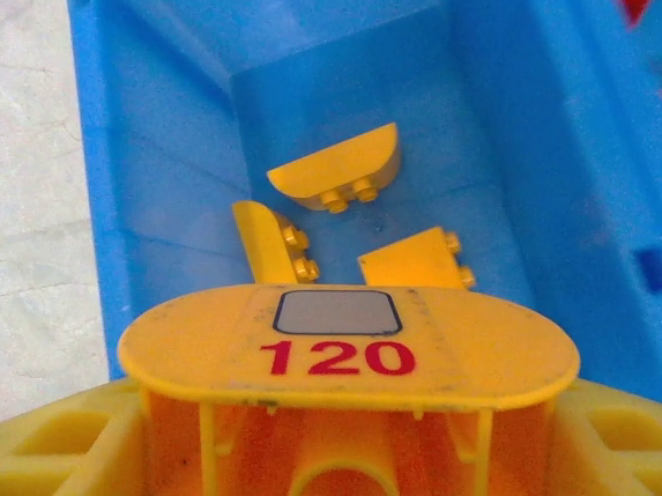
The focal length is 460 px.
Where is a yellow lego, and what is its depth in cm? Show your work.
Location: (356, 167)
Opposite edges: (289, 197), (398, 155)
Span in pixels = sqrt((398 - 289)^2 + (197 - 155)^2) = 117 px
Actual span ≈ 5.4 cm
Depth = focal length * actual span / span in pixels = 460 * 5.4 / 117 = 21.2 cm
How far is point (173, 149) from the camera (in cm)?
18.1
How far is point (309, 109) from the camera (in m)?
0.249
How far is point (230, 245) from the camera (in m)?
0.204
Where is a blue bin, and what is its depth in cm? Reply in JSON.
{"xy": [230, 59], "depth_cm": 24.7}
